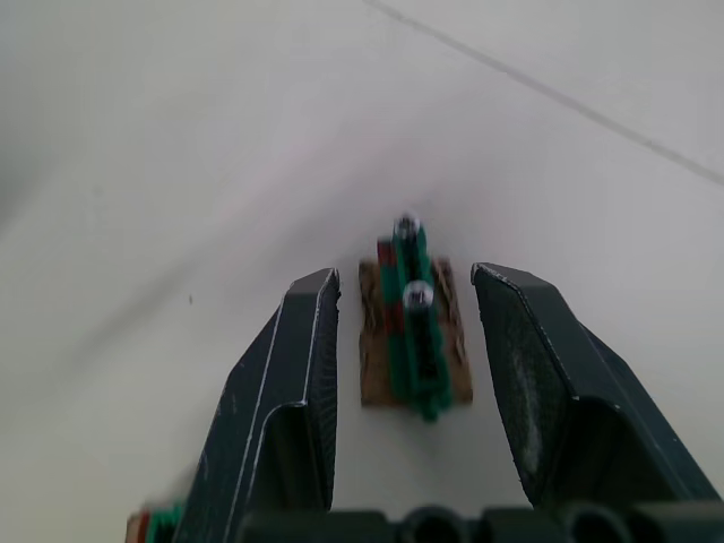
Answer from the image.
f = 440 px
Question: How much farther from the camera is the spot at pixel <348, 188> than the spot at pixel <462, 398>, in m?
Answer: 0.038 m

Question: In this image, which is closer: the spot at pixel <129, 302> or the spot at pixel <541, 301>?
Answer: the spot at pixel <541, 301>

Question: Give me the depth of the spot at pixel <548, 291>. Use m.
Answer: 0.074 m

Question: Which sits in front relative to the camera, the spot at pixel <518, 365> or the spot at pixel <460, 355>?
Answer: the spot at pixel <518, 365>

